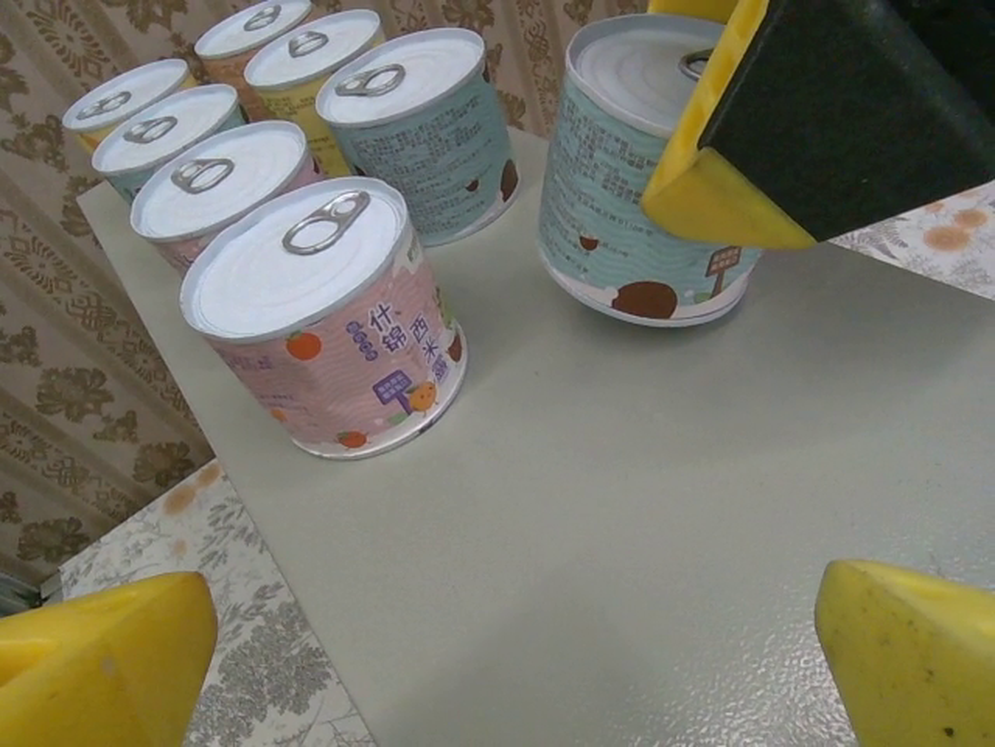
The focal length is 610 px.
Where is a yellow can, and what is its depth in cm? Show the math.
Pixel: (136, 89)
Edges: (73, 133), (184, 61)
Size in the image = sqrt((184 - 73)**2 + (133 - 61)**2) = 132 px
Actual size ~ 7.5 cm
Depth = focal length * actual size / size in the image = 610 * 7.5 / 132 = 34.7 cm
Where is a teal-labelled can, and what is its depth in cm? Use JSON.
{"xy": [412, 112], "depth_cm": 22.9}
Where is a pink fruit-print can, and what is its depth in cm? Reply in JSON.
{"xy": [316, 296], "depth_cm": 16.9}
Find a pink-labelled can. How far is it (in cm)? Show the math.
Pixel: (215, 182)
Edges: (147, 237), (302, 131)
Size in the image = sqrt((302 - 147)**2 + (237 - 131)**2) = 188 px
Actual size ~ 7.2 cm
Depth = focal length * actual size / size in the image = 610 * 7.2 / 188 = 23.4 cm
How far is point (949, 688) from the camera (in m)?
0.07
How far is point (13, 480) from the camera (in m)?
0.62
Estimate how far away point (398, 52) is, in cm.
27.1
